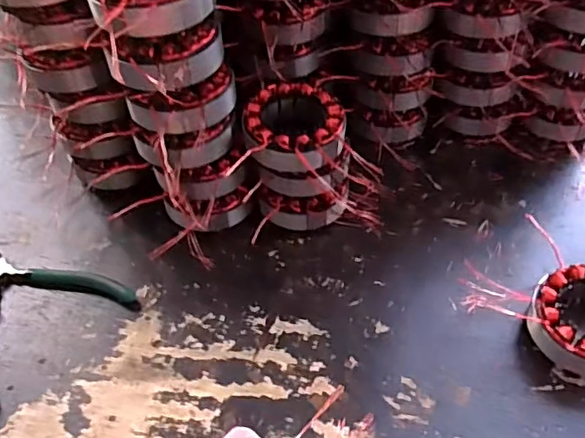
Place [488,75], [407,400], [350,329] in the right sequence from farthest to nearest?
[488,75], [350,329], [407,400]

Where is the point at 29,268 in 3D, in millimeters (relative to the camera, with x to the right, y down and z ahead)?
(-233, 45, 495)

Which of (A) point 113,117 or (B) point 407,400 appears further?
(A) point 113,117

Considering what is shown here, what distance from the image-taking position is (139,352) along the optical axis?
1.458 feet

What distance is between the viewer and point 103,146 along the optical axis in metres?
0.527

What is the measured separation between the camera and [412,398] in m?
0.410

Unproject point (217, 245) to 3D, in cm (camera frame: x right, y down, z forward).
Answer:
(-7.0, 2.5, 51.5)

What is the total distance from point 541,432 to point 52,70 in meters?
0.468

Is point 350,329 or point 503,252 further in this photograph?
point 503,252

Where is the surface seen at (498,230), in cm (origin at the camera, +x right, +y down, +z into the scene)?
(19.6, 1.1, 51.6)

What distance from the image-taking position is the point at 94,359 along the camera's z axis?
442 millimetres

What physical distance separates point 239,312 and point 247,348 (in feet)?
0.112

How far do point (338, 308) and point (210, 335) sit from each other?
11.0cm

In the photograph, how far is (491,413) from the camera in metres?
0.401

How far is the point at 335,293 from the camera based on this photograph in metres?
0.477

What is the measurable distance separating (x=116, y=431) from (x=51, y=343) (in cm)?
10.0

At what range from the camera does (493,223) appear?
20.51 inches

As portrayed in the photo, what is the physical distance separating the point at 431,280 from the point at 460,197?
4.41 inches

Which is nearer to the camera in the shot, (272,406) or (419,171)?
(272,406)

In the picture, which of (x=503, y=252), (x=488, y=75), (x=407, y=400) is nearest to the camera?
(x=407, y=400)

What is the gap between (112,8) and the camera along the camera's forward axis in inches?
14.36

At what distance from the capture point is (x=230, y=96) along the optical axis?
0.445 meters

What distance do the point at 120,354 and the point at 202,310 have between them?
0.073m
